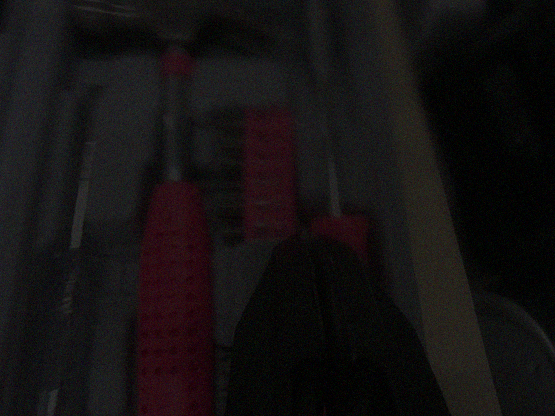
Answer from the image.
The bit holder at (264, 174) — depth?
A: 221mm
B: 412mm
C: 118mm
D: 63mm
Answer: C
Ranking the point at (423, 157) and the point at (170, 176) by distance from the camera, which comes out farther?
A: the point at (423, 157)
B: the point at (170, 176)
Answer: A
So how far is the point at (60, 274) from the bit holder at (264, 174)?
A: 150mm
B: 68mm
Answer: B
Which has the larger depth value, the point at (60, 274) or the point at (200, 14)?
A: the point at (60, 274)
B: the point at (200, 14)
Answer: B
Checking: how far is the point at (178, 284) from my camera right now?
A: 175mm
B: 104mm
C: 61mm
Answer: B
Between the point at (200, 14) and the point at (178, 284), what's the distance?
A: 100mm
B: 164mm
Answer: A
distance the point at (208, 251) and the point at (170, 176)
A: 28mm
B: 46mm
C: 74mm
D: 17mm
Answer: A
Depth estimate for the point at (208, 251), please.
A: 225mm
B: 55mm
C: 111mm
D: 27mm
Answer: C
